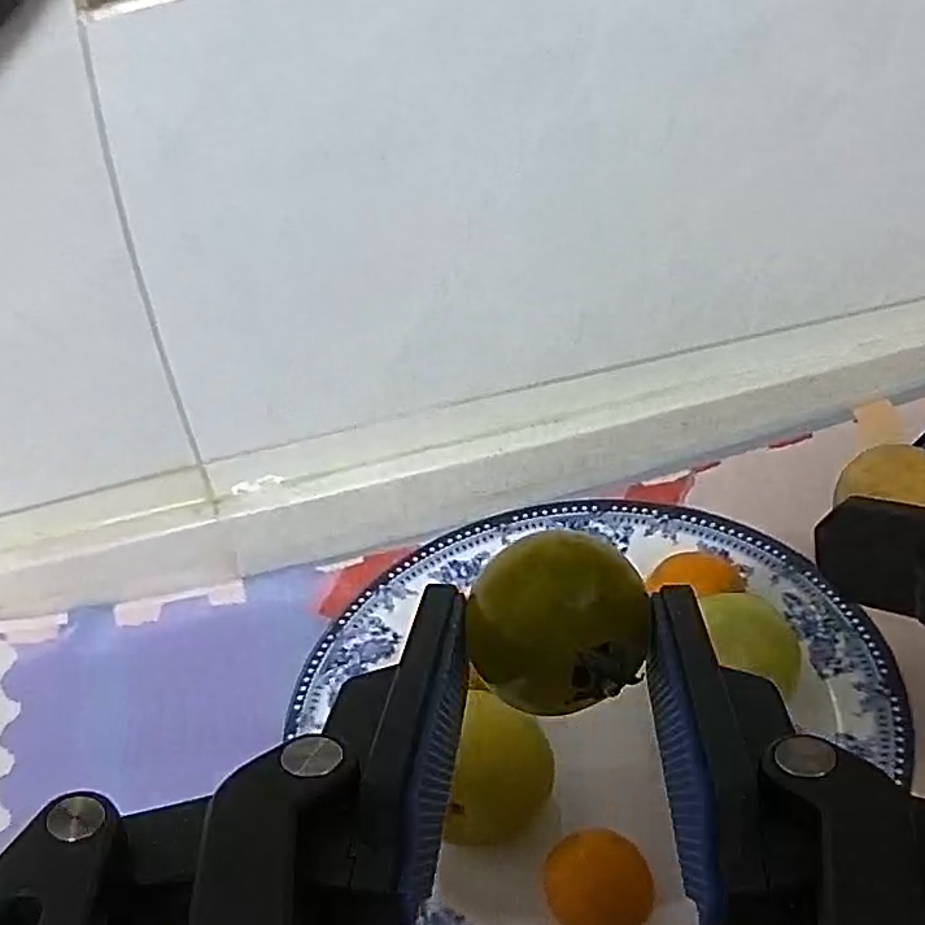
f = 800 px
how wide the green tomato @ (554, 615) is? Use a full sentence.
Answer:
Side to side, the width of the green tomato @ (554, 615) is about 2.6cm.
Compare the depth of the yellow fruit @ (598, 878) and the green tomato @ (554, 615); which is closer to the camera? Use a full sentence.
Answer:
Of the yellow fruit @ (598, 878) and the green tomato @ (554, 615), the lower depth value goes to the green tomato.
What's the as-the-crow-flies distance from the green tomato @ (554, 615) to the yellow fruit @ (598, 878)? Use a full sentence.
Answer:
The direct distance between the green tomato @ (554, 615) and the yellow fruit @ (598, 878) works out to 13.6cm.
